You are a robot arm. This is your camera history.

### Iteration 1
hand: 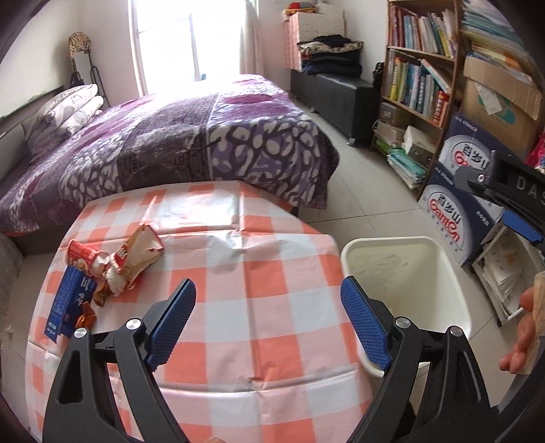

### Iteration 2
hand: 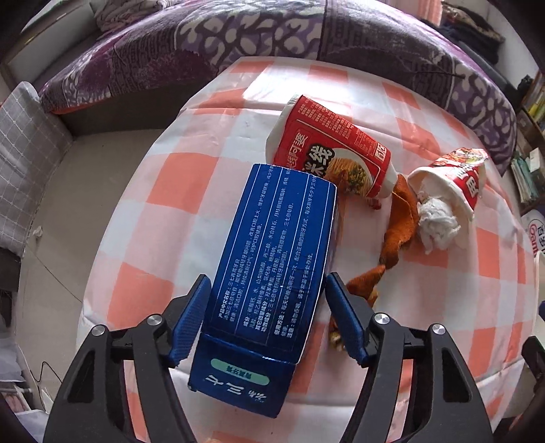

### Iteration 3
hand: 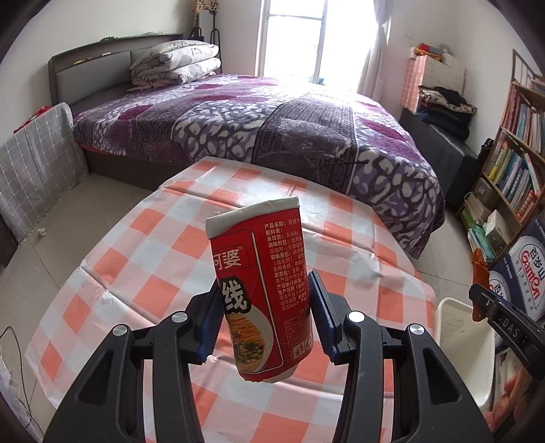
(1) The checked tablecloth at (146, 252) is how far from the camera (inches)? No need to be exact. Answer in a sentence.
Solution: The camera sees the checked tablecloth at (146, 252) at a depth of 12 inches.
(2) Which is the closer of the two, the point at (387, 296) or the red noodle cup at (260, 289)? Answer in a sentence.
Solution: Of the point at (387, 296) and the red noodle cup at (260, 289), the shallower in depth is the red noodle cup at (260, 289).
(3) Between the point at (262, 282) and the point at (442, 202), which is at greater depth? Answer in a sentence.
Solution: Out of the point at (262, 282) and the point at (442, 202), the one further from the camera is the point at (442, 202).
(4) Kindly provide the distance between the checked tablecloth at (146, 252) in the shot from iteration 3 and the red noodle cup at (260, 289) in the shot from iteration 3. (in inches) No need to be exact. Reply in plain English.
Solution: Straight-line distance, the checked tablecloth at (146, 252) in the shot from iteration 3 to the red noodle cup at (260, 289) in the shot from iteration 3: 12 inches.
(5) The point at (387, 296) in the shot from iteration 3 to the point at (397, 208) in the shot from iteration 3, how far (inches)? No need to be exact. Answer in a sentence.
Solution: The straight-line distance between the point at (387, 296) in the shot from iteration 3 and the point at (397, 208) in the shot from iteration 3 is 11 inches.
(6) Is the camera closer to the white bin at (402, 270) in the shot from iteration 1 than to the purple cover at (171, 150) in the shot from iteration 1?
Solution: Yes.
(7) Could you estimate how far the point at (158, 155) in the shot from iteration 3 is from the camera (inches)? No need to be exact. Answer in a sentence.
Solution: From where the picture was taken, the point at (158, 155) in the shot from iteration 3 is about 25 inches away.
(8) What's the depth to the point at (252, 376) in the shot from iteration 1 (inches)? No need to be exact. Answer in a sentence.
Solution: The distance from the camera to the point at (252, 376) in the shot from iteration 1 comes out to 8 inches.
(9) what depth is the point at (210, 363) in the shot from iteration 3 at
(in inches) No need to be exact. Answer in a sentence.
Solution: The distance between the lens and the point at (210, 363) in the shot from iteration 3 is 8 inches.
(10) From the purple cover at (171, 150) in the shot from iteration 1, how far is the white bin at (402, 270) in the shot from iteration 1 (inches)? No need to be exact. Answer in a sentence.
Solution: The 3D distance between the purple cover at (171, 150) in the shot from iteration 1 and the white bin at (402, 270) in the shot from iteration 1 comes to 24 inches.
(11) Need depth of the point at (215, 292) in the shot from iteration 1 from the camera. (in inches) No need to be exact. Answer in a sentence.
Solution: The point at (215, 292) in the shot from iteration 1 sits 11 inches from the camera.
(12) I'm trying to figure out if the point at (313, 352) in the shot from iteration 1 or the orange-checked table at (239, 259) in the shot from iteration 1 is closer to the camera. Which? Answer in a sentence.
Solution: Looking at the point at (313, 352) in the shot from iteration 1 and the orange-checked table at (239, 259) in the shot from iteration 1, what sits nearer the lens is the point at (313, 352) in the shot from iteration 1.
